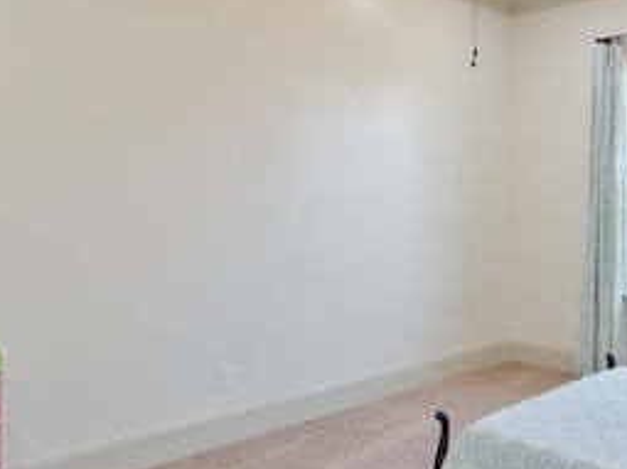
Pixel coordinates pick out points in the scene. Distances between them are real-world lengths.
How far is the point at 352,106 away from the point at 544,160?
1703mm

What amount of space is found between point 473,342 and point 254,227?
2.09 m

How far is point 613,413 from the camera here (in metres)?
2.70

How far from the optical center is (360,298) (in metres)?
4.50

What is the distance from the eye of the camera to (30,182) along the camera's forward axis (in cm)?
329

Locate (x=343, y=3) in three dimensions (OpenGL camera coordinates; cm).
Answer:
(19, 143, -427)

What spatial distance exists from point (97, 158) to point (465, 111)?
268 centimetres

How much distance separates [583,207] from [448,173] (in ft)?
3.32

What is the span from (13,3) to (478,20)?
125 inches

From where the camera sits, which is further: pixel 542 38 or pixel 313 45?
pixel 542 38

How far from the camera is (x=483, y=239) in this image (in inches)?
206

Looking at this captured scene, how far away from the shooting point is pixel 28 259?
3311mm

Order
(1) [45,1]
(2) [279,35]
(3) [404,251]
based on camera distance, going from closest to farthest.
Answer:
(1) [45,1] → (2) [279,35] → (3) [404,251]

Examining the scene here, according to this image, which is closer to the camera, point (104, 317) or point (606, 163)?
point (104, 317)

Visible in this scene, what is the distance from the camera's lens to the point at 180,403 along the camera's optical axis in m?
3.80

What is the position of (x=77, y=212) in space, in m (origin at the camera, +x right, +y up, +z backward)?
(-1.03, 0.12, -3.41)

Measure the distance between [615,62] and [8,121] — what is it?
3.69 meters

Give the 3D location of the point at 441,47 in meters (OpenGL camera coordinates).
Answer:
(0.91, 1.32, -4.84)

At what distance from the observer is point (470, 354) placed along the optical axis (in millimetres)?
5153

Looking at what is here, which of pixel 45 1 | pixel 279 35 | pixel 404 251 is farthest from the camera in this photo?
pixel 404 251

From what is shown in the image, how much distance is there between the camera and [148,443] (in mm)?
3677

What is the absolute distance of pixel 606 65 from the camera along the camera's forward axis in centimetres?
461

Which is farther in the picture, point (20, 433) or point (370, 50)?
point (370, 50)
